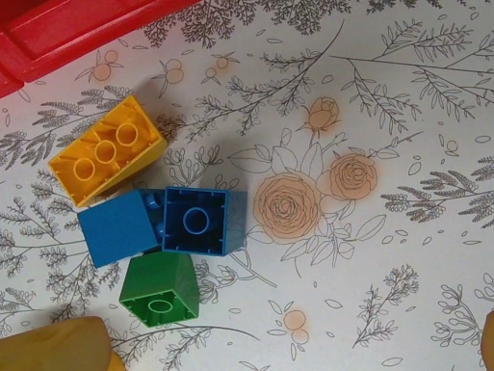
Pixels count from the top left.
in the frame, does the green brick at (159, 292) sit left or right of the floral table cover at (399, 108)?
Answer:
left
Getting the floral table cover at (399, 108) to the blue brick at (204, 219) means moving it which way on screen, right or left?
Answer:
left
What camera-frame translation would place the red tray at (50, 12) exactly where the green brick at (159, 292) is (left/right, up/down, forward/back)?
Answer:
right 5.4 centimeters; down 14.3 centimeters; forward 0.5 centimeters
